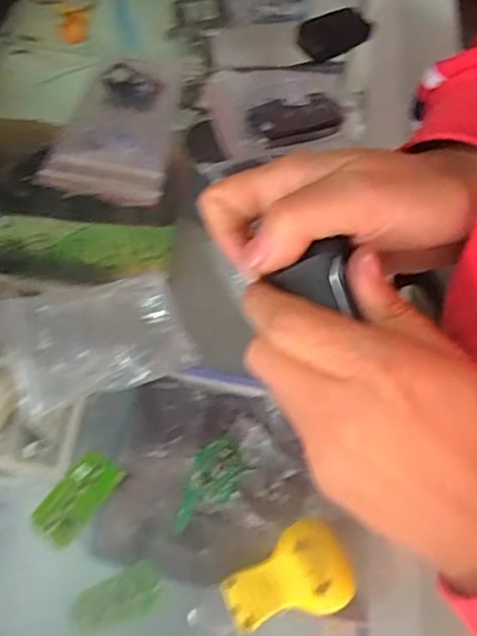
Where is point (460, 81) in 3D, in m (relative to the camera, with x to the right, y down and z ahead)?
(0.092, -0.099, 0.257)

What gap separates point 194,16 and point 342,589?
762 millimetres

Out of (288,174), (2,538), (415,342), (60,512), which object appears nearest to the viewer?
(415,342)

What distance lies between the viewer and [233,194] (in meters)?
0.248

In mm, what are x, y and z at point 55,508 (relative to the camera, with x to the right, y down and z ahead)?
(-87, 89, 302)

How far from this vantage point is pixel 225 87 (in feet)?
2.648

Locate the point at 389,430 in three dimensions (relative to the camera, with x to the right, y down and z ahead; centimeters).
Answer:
(4.7, 3.4, 20.6)

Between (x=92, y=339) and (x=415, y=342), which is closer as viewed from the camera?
(x=415, y=342)

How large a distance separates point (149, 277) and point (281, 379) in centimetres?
14.4

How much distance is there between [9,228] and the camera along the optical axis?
1.911ft

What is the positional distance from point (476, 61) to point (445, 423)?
148mm

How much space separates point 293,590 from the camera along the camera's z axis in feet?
0.964

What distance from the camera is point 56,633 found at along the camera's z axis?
555 mm

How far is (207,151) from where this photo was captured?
671mm

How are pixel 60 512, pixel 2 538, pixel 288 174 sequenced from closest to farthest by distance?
pixel 288 174
pixel 60 512
pixel 2 538

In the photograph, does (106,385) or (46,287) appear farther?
(46,287)

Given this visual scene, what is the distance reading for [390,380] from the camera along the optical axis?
0.663 feet

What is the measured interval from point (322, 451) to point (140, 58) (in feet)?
2.344

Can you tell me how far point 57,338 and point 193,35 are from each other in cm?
61.9

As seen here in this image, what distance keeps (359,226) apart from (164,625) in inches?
19.06

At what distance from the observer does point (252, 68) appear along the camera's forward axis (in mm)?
812

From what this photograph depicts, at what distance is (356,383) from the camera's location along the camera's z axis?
0.677ft

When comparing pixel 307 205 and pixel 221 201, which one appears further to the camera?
pixel 221 201
